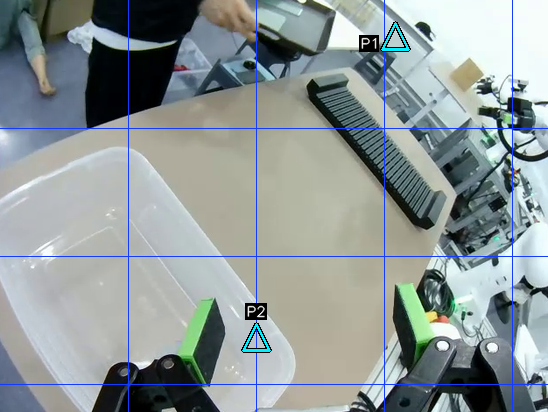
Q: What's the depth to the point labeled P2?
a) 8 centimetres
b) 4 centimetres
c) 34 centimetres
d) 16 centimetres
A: c
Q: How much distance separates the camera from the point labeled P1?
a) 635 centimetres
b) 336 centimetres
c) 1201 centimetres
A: b
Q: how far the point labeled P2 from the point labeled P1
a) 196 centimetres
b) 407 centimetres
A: b
